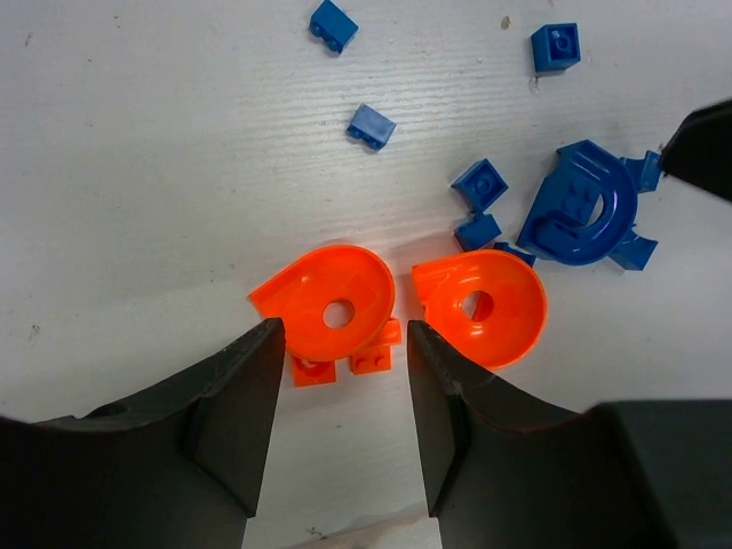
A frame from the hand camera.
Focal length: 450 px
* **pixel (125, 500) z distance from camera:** 0.056 m
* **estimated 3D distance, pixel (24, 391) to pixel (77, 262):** 0.049 m
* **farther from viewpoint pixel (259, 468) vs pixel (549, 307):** pixel (549, 307)
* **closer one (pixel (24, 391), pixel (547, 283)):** pixel (24, 391)
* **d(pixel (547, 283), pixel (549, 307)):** 0.011 m
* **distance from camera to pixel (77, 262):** 0.157 m
